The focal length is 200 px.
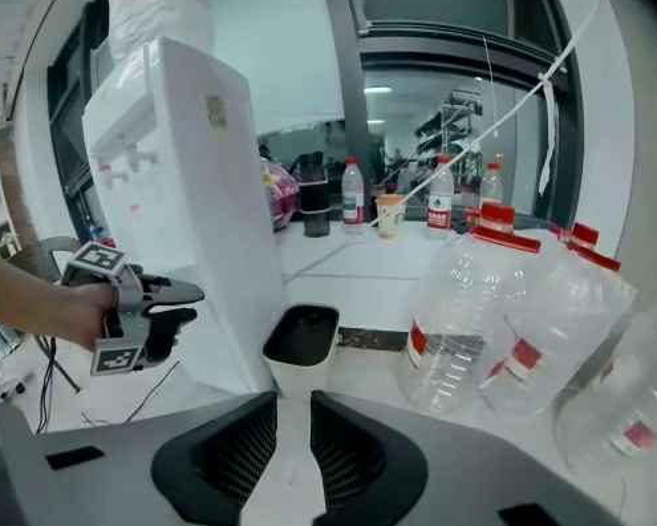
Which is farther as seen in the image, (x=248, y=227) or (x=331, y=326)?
(x=331, y=326)

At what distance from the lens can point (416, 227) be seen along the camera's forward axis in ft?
2.05

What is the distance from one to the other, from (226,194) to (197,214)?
0.305ft

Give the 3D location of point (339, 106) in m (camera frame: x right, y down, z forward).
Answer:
(0.055, -0.611, 0.705)

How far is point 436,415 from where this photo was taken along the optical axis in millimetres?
420

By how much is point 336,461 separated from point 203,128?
0.45 meters

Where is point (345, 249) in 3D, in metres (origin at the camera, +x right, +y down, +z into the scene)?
(0.050, -0.041, 0.586)

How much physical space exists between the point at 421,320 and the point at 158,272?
56.0cm

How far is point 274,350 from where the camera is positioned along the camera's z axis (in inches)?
20.32

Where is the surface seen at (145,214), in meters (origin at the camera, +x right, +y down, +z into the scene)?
(-0.366, -0.113, 0.311)

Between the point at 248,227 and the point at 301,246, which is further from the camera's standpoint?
the point at 301,246

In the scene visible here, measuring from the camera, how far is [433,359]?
397mm

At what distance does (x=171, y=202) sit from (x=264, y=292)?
31.3cm

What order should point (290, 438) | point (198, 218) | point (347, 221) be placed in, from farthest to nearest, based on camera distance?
point (347, 221)
point (290, 438)
point (198, 218)

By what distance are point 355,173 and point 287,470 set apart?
0.81 metres

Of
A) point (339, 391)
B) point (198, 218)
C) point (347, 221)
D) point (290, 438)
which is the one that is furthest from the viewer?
point (347, 221)

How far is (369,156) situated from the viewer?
678mm

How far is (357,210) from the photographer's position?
626 mm

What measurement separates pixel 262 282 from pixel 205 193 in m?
0.27

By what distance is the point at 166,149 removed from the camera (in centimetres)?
22.9

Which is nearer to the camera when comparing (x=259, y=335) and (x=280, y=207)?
(x=259, y=335)

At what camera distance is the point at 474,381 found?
1.259 feet

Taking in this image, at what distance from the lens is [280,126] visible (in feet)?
2.49
